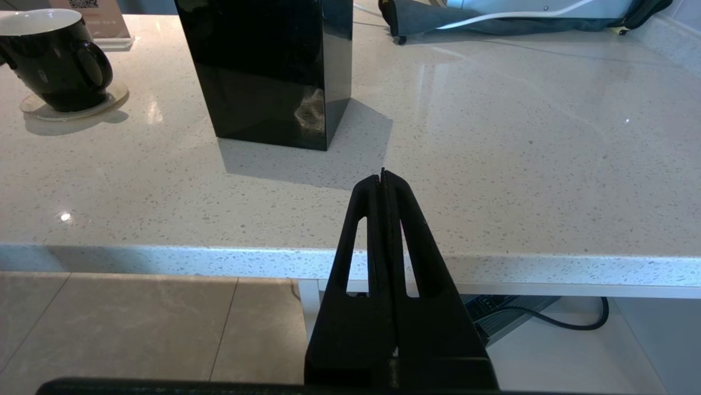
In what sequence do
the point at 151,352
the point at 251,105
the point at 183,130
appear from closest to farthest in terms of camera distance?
the point at 251,105, the point at 183,130, the point at 151,352

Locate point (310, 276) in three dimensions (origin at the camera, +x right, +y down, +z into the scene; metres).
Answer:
(-0.032, 0.063, 0.282)

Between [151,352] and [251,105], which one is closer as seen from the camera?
[251,105]

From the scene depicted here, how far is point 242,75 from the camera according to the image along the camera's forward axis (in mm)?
321

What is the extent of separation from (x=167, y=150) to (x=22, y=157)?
142 mm

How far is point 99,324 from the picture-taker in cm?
110.8

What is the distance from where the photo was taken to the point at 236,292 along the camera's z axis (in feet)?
3.890

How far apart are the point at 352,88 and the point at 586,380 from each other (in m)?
1.116

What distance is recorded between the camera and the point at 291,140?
35.7cm

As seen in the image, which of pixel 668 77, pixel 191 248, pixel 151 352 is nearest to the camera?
pixel 191 248

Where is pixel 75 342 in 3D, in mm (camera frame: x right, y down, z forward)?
(-837, 440, 1070)

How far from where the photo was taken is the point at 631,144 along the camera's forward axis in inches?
14.90

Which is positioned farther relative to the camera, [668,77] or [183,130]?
[668,77]

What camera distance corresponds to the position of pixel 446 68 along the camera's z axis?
0.516m

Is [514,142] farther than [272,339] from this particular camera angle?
No

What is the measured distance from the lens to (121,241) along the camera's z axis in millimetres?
272

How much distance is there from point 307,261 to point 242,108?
170mm

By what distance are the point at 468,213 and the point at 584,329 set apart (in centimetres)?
112.6

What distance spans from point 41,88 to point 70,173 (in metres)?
0.144

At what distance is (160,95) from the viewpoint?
45.1 cm

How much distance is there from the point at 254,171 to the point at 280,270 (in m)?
0.105

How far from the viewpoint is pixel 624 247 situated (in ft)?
0.897

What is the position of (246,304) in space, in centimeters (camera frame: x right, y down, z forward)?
(-34.0, 34.6, 114.8)
